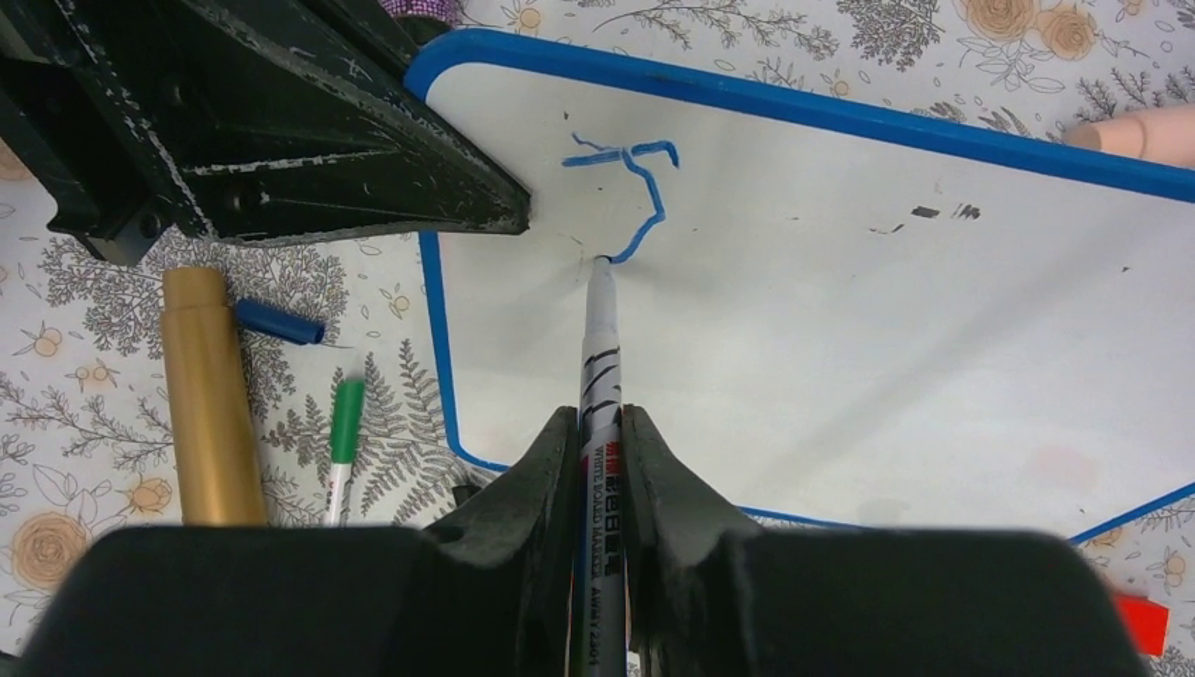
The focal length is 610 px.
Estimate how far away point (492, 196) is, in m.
0.153
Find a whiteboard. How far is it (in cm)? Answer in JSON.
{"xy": [906, 310], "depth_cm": 17.8}
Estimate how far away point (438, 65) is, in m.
0.134
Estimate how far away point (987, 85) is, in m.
0.328
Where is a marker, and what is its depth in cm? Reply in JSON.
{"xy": [350, 391], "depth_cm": 30.6}
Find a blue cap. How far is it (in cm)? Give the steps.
Pixel: (259, 318)
Edge pixels: (235, 309), (321, 339)
Span in the image = sqrt((321 - 235)**2 + (339 - 309)**2) = 91 px
Actual span ~ 4.5 cm
Depth = focal length * actual span / span in the image = 610 * 4.5 / 91 = 30.2 cm
